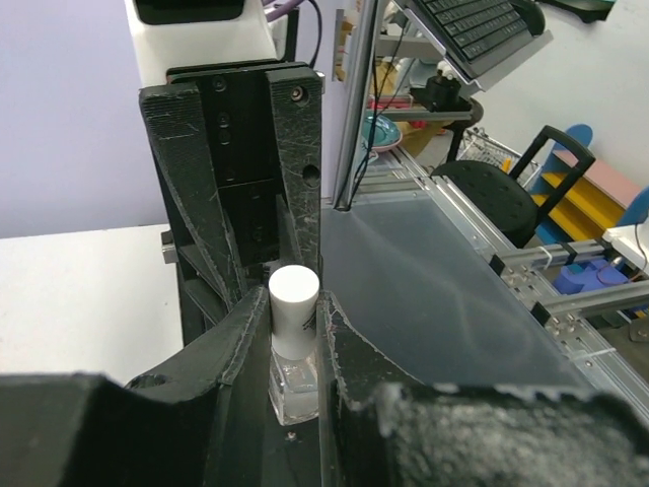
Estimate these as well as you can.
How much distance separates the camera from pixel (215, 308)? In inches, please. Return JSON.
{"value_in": 7.8}
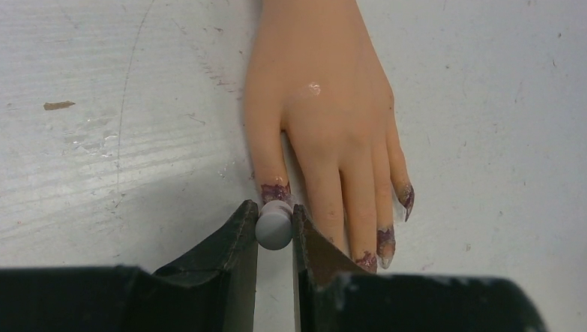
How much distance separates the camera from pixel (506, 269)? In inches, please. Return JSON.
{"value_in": 10.0}
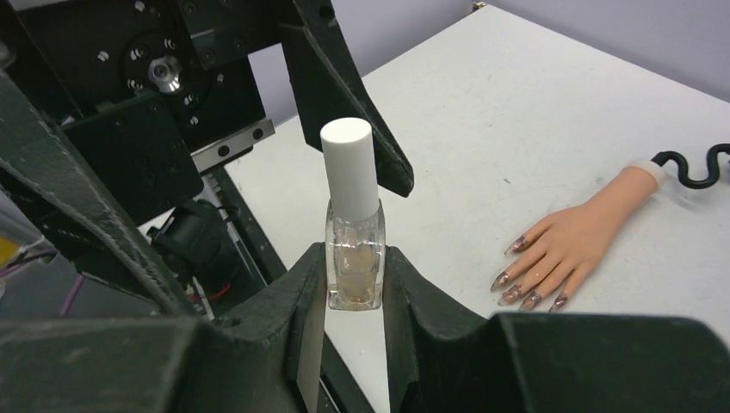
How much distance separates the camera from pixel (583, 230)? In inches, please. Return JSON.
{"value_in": 17.9}
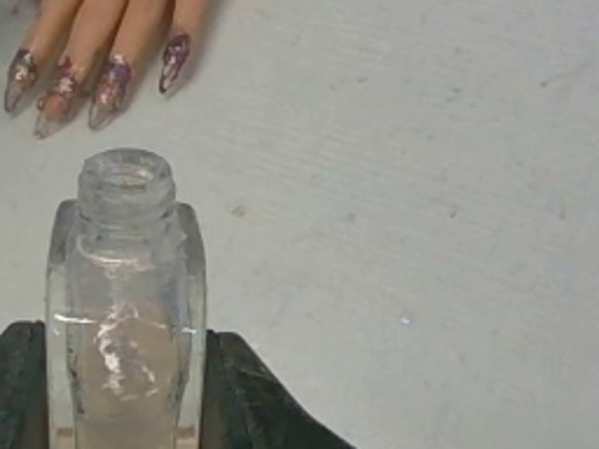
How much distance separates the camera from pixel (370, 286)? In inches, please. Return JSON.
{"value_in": 15.2}
